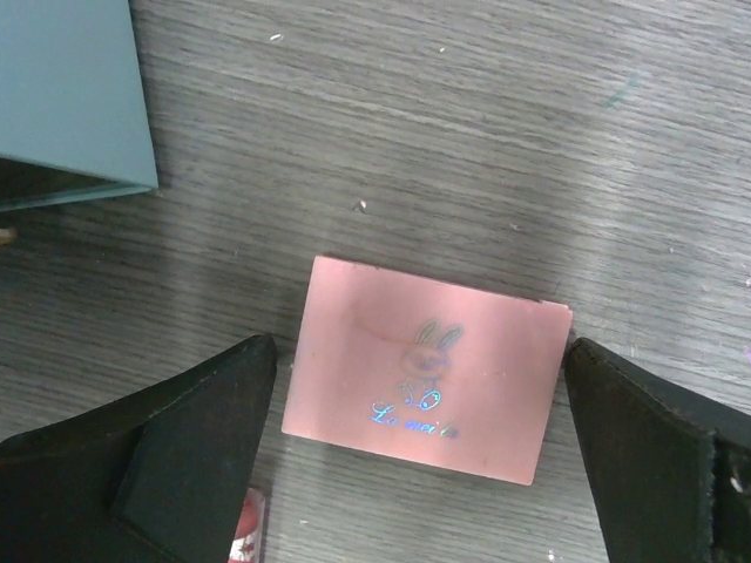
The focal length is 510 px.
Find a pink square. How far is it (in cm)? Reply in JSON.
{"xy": [424, 372], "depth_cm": 14.3}
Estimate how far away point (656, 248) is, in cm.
14.8
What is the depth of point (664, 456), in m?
0.088
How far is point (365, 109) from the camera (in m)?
0.146
